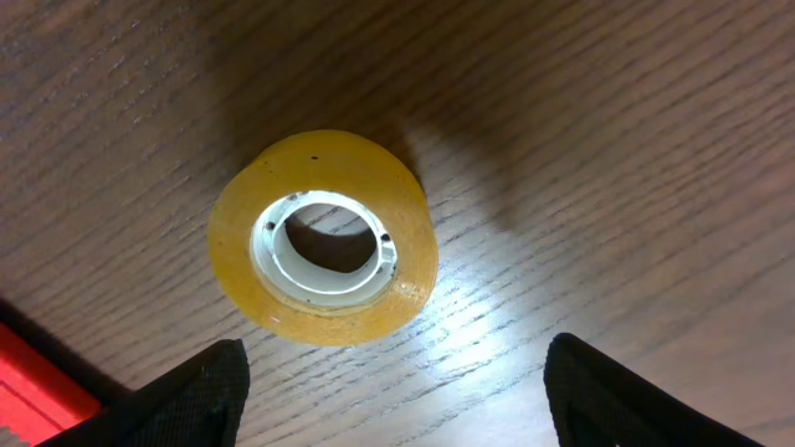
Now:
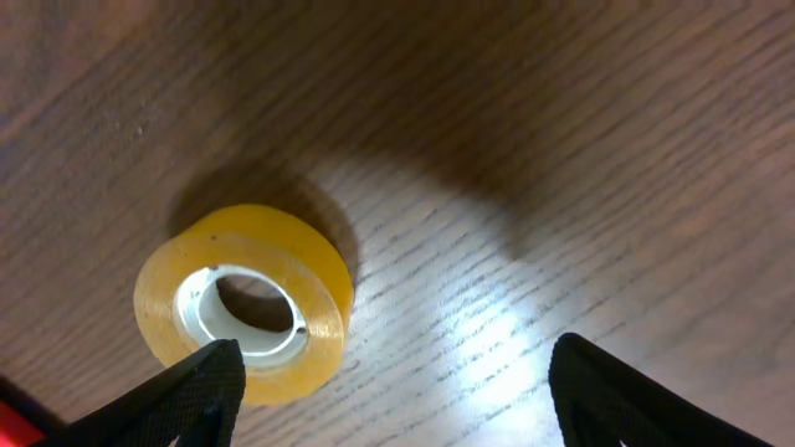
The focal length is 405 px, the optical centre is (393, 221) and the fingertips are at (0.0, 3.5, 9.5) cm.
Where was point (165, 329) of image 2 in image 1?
[238, 260]
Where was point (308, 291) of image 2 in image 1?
[408, 223]
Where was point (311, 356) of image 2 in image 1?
[396, 295]
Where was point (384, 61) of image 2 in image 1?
out of view
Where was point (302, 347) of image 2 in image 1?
[385, 285]
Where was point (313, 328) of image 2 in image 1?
[404, 264]
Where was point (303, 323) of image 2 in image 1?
[393, 258]
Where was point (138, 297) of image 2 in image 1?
[214, 221]
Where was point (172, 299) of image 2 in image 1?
[251, 227]
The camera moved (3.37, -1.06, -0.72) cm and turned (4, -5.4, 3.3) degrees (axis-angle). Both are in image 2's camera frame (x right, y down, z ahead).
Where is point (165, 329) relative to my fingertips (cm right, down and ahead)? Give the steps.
Same point in image 1: (238, 260)
Lens distortion: small
With the camera's turn undone = (238, 260) rotated by (-4, 5.4, -3.3) degrees = (282, 295)
Shift in x = 282 - 165 = 117 px
Pixels from centre = 282 - 393 = -111 px
Depth = (focal length · move right - pixels from centre · move ahead) / shift = (405 · 3.37 - (-111) · (-0.72)) / 117 = (1364.85 - 79.92) / 117 = 1284.93 / 117 = 11.0 cm
Right of the camera = (x - centre x) · depth / focal length = (165 - 393) · 11.0 / 405 = -6.2 cm
Down from the camera = (y - centre y) · depth / focal length = (329 - 221) · 11.0 / 405 = 2.9 cm
Offset = (right, down, depth) - fingertips = (-6.2, 2.9, 11.0) - (0.0, 3.5, 9.5) = (-6.2, -0.6, 1.5) cm
Between the fingers? no
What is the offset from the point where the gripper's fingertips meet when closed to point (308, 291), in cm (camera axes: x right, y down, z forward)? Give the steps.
Same point in image 1: (408, 223)
Lens distortion: small
With the camera's turn undone = (408, 223) rotated by (-4, 5.4, -3.3) degrees = (447, 249)
Shift in x = 447 - 308 = 139 px
Pixels from centre = 447 - 393 = 54 px
Depth = (focal length · move right - pixels from centre · move ahead) / shift = (405 · 3.37 - 54 · (-0.72)) / 139 = (1364.85 - (-38.88)) / 139 = 1403.73 / 139 = 10.1 cm
Right of the camera = (x - centre x) · depth / focal length = (308 - 393) · 10.1 / 405 = -2.1 cm
Down from the camera = (y - centre y) · depth / focal length = (291 - 221) · 10.1 / 405 = 1.7 cm
Offset = (right, down, depth) - fingertips = (-2.1, 1.7, 10.1) - (0.0, 3.5, 9.5) = (-2.1, -1.8, 0.6) cm
Between the fingers? maybe
